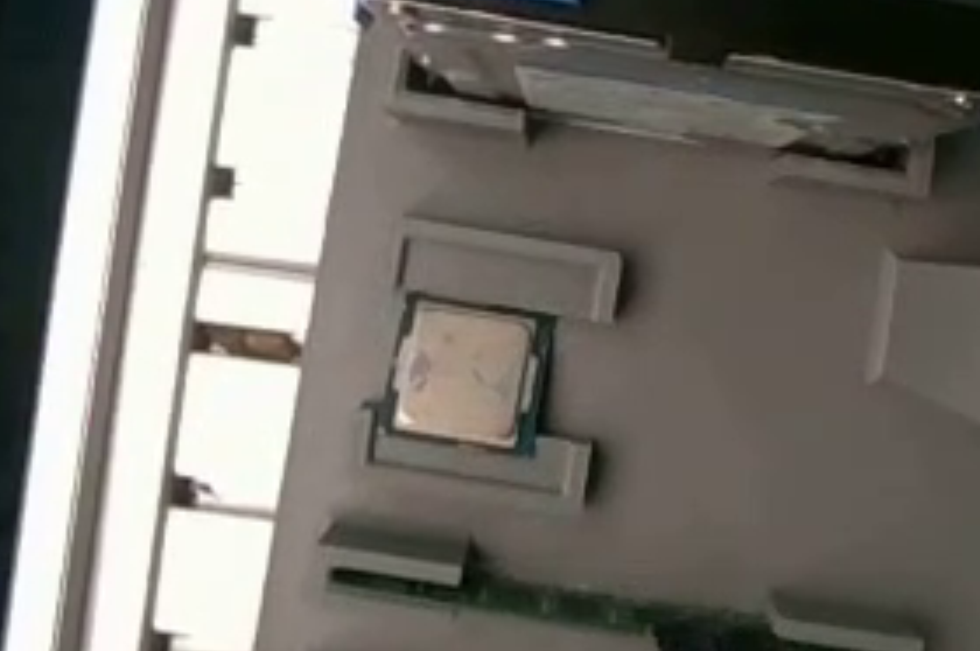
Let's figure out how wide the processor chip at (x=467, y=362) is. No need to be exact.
0.04 meters.
